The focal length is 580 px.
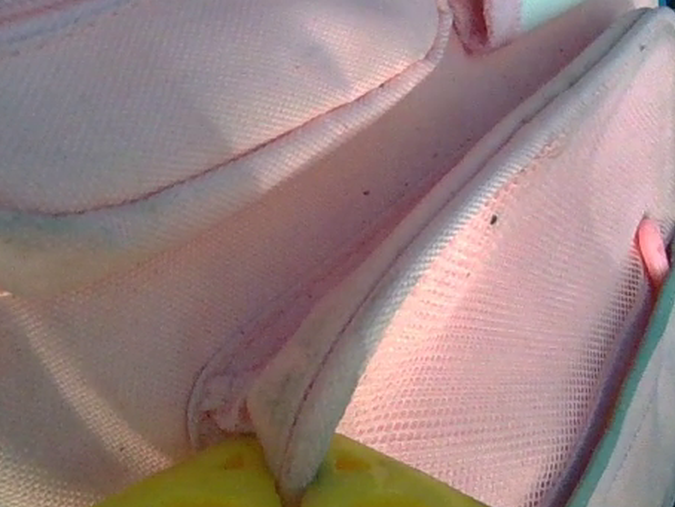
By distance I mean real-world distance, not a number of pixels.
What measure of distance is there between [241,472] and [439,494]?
1.00 inches

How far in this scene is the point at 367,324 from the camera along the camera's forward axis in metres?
0.084

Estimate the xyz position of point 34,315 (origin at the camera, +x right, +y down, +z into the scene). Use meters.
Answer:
(-0.044, 0.009, 0.079)

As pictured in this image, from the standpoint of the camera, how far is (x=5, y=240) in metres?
0.069

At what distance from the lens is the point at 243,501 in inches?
2.69

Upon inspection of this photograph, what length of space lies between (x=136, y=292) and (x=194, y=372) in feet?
0.053

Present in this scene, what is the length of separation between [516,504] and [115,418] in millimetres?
90

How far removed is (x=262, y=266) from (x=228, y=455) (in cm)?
3.4

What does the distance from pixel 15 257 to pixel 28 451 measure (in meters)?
0.028

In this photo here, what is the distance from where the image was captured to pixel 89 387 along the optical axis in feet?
0.272

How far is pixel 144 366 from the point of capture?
0.288 ft

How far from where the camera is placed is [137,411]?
0.283 ft

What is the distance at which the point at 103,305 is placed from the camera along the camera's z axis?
85mm

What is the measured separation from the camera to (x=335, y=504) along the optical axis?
6.9cm

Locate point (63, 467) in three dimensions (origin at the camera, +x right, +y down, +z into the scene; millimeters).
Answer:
(-39, 31, 79)

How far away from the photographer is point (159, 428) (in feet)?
0.289

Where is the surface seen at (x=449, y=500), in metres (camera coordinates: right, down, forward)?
(0.013, 0.030, 0.070)

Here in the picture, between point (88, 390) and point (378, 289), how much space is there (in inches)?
1.81
